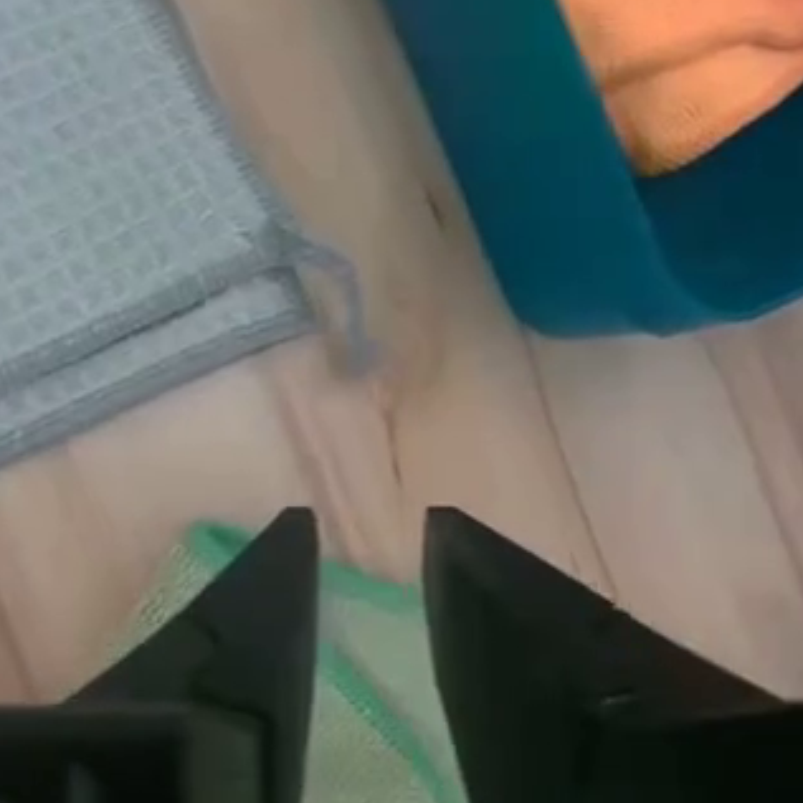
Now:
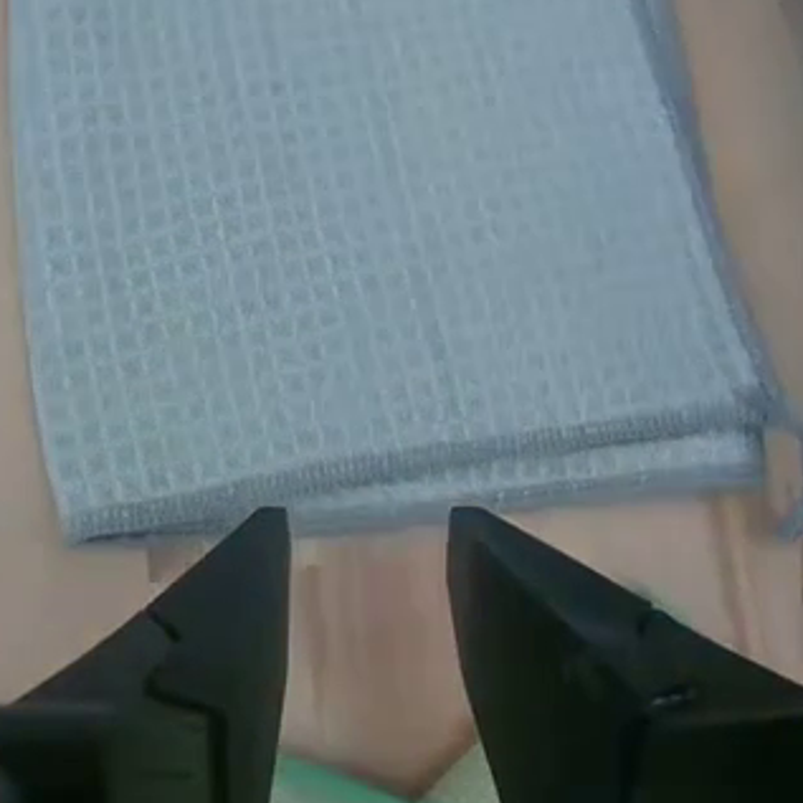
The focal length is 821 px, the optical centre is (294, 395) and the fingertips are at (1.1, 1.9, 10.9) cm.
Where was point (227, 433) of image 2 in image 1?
out of view
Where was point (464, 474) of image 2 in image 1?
out of view
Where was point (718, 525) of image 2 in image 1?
[273, 386]
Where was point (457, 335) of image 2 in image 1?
out of view
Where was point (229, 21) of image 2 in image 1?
out of view
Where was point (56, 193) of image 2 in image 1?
out of view
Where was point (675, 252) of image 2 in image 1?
[146, 94]
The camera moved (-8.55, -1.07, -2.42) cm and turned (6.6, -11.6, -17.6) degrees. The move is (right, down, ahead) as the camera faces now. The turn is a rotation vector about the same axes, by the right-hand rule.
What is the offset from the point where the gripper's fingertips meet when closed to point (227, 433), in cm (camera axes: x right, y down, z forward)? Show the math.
Match in image 1: out of view, so can't triangulate
Depth by eye: about 21.6 cm
Right of the camera = (x - centre x) * depth / focal length = (227 - 294) * 21.6 / 821 = -1.8 cm
Down from the camera = (y - centre y) * depth / focal length = (433 - 395) * 21.6 / 821 = 1.0 cm
From the fingertips = (right, down, depth) - fingertips = (-1.8, 1.0, 21.6) - (1.1, 1.9, 10.9) = (-2.9, -0.9, 10.7) cm
Between the fingers? no
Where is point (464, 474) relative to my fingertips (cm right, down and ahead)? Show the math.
Match in image 1: out of view, so can't triangulate
Depth by eye: about 22.0 cm
Right of the camera = (x - centre x) * depth / focal length = (464 - 294) * 22.0 / 821 = 4.6 cm
Down from the camera = (y - centre y) * depth / focal length = (474 - 395) * 22.0 / 821 = 2.1 cm
From the fingertips = (right, down, depth) - fingertips = (4.6, 2.1, 22.0) - (1.1, 1.9, 10.9) = (3.5, 0.2, 11.1) cm
Between the fingers? no
